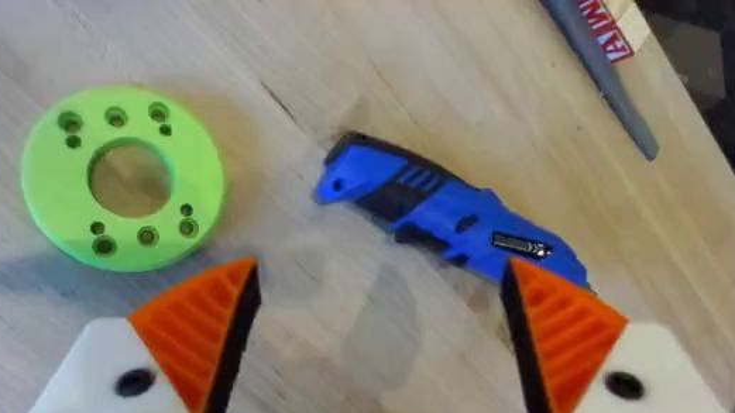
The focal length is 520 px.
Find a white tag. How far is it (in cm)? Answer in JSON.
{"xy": [611, 21], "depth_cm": 40.2}
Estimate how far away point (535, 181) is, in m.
0.39
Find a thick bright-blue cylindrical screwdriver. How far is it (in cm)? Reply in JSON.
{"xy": [440, 219], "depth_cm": 29.4}
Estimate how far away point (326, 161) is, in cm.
30.3
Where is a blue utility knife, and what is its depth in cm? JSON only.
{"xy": [519, 247], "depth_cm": 30.3}
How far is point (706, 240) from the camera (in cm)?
49.8
